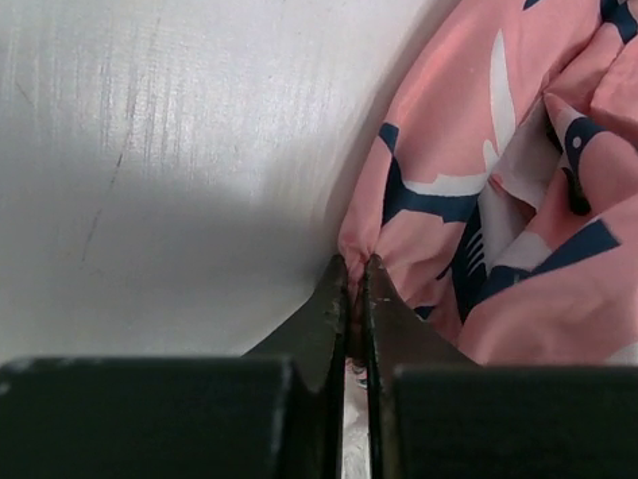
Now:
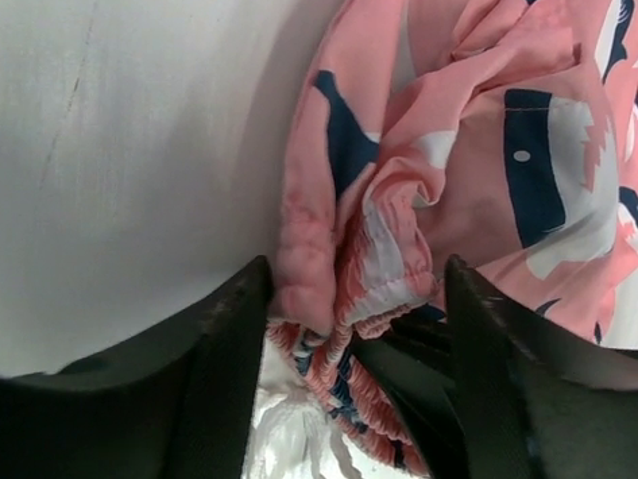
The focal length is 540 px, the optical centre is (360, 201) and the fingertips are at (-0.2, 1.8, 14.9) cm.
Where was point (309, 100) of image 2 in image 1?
[375, 151]
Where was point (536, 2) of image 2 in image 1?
[631, 41]
